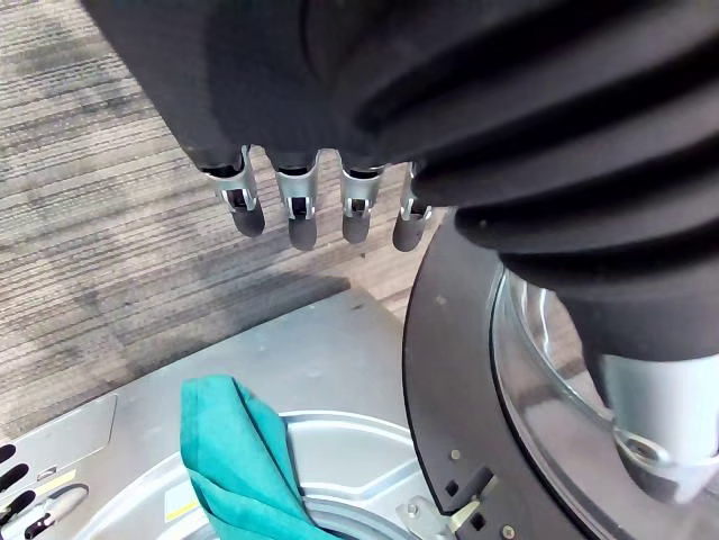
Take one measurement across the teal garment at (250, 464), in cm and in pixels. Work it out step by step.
True span ≈ 8.9 cm
Opposite edges: (194, 490), (286, 448)
Span in the image = √((286 − 194)² + (490 − 448)²) = 101 px
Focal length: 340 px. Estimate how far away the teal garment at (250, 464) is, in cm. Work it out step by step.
Distance from the camera = focal length × true span / span in the image = 340 × 8.9 / 101 = 30.0 cm
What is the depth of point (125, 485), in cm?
33.0
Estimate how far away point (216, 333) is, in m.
0.53
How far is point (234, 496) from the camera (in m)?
0.30
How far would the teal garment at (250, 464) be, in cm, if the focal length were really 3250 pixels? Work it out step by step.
Distance from the camera = focal length × true span / span in the image = 3250 × 8.9 / 101 = 286.4 cm
